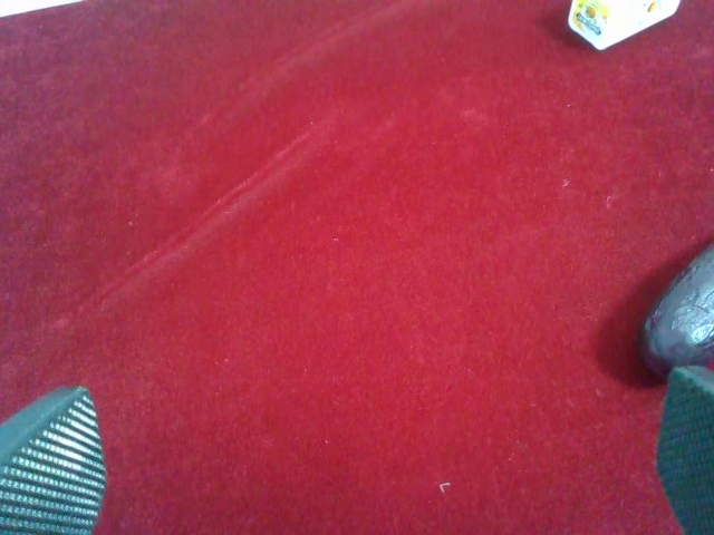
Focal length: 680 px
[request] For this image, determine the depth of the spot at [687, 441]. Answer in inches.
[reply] The spot at [687, 441] sits about 4.4 inches away.
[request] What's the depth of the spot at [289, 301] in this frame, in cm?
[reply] About 42.1 centimetres from the camera.
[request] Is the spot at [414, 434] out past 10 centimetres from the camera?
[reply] yes
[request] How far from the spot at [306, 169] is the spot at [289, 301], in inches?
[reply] It's about 4.3 inches.
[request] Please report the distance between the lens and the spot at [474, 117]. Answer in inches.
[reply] 19.7 inches from the camera.
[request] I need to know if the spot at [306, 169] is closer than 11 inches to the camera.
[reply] no
